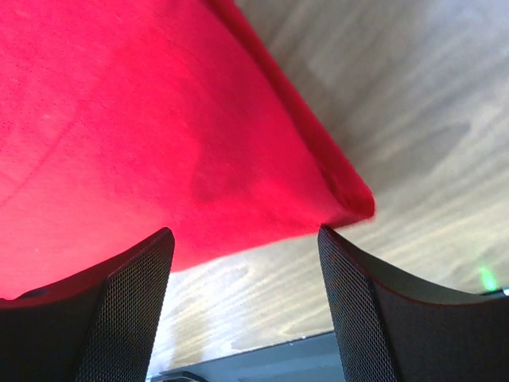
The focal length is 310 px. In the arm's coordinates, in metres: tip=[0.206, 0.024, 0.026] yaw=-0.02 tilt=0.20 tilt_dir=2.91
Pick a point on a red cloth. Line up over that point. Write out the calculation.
Red cloth: at (151, 115)
Where the gripper would land: (249, 212)
Error right in the picture: about -0.038 m
Error up in the picture: about 0.052 m
Picture right, in the arm's axes = (cos(yaw), sin(yaw)) = (cos(-0.02), sin(-0.02)) = (1.000, -0.020)
Picture up, in the arm's axes = (-sin(yaw), cos(yaw)) = (0.020, 1.000)
Move = error right * picture right + error up * picture up = -0.038 * (1.000, -0.020) + 0.052 * (0.020, 1.000) = (-0.037, 0.053) m
New position = tip + move = (0.206, 0.024) + (-0.037, 0.053) = (0.169, 0.077) m
Length of the move = sqrt((-0.037)^2 + 0.053^2) = 0.065 m
Already lined up (within 0.02 m)? 0.065 >= 0.02, so no
